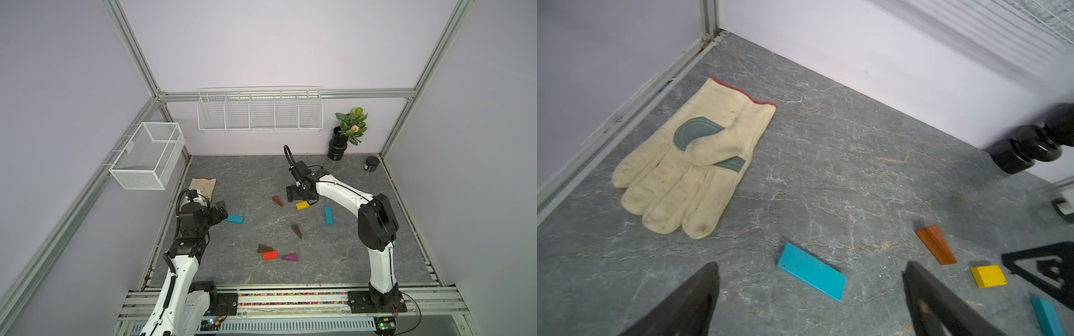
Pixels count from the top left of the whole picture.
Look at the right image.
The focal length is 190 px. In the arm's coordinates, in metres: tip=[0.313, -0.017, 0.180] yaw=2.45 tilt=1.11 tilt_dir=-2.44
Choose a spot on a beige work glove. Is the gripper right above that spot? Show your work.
Beige work glove: at (690, 163)
Where the gripper would land: (761, 291)
Gap right in the image ≈ -0.117 m
Gap up in the image ≈ 0.140 m
Image right, in the arm's axes = (cos(yaw), sin(yaw)) = (cos(2.45), sin(2.45)) = (-0.770, 0.638)
Image up, in the arm's axes = (-sin(yaw), cos(yaw)) = (-0.638, -0.770)
Move = gap right · image right + gap up · image up = -0.117 · (-0.770, 0.638) + 0.140 · (-0.638, -0.770) = (0.001, -0.182) m
Goal = tip + move = (0.313, -0.017) + (0.001, -0.182) = (0.314, -0.199) m
Distance to move = √(0.001² + (-0.182)²) = 0.182 m
Lined up (within 0.02 m)? 0.182 ≥ 0.02, so no
